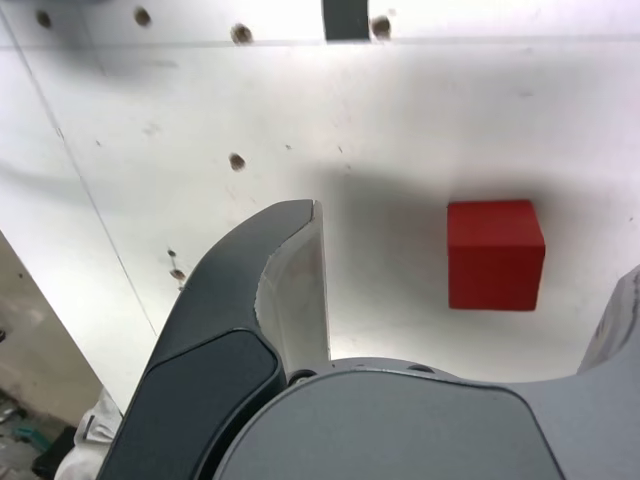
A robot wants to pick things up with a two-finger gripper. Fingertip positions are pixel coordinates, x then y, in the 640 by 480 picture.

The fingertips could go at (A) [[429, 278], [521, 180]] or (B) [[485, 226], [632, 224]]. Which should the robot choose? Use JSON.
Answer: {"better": "A", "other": "finger_hits_object"}

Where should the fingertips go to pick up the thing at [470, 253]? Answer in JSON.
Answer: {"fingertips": [[424, 243], [555, 241]]}

